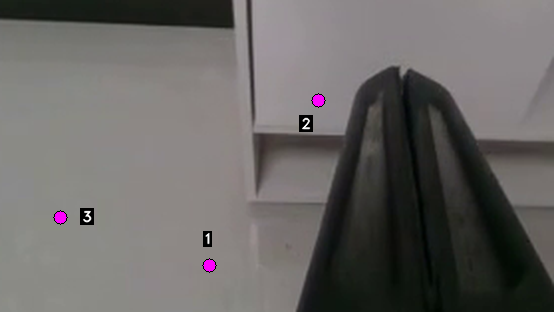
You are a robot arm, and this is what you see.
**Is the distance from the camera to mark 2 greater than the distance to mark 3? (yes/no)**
no

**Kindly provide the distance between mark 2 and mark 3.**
The vector from mark 2 to mark 3 has a length of 33.1 centimetres.

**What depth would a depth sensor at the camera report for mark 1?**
From the lens, mark 1 is about 70.8 centimetres away.

